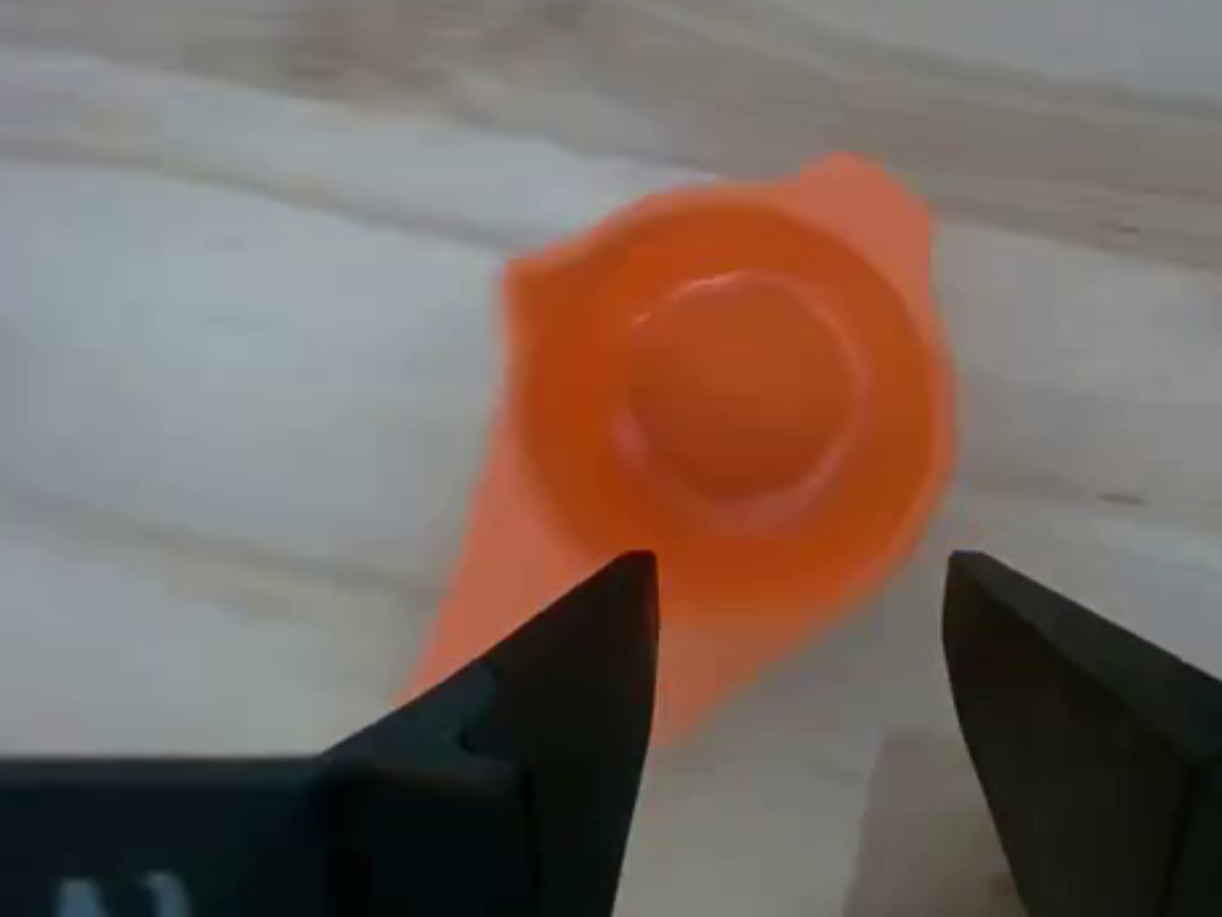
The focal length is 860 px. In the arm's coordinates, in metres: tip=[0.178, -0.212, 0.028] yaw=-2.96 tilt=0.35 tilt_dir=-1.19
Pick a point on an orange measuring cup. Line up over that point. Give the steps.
Orange measuring cup: at (723, 423)
Where the gripper would land: (806, 552)
Error right in the image ≈ -0.013 m
Error up in the image ≈ 0.021 m
Image right, in the arm's axes = (cos(yaw), sin(yaw)) = (cos(-2.96), sin(-2.96)) = (-0.984, -0.181)
Image up, in the arm's axes = (-sin(yaw), cos(yaw)) = (0.181, -0.984)
Move = error right * image right + error up * image up = -0.013 * (-0.984, -0.181) + 0.021 * (0.181, -0.984) = (0.017, -0.018) m
Target = tip + move = (0.178, -0.212) + (0.017, -0.018) = (0.195, -0.230) m
Distance to move = sqrt(0.017^2 + (-0.018)^2) = 0.025 m
Lined up before the move (within 0.02 m)? 0.025 >= 0.02, so no
